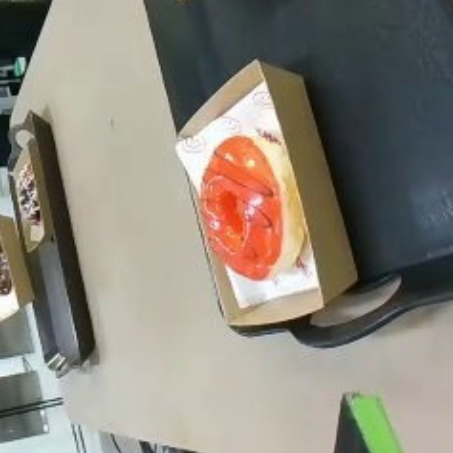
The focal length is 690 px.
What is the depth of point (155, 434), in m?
0.774
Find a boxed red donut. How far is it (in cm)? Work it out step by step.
Pixel: (249, 150)
Edge pixels: (230, 80), (296, 316)
Apparent span = √((296 − 230)² + (316 − 80)²) = 245 px
True span ≈ 14.8 cm
Distance = focal length × true span ÷ apparent span = 690 × 14.8 ÷ 245 = 41.7 cm
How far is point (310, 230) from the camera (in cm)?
36.4
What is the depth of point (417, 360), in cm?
34.5
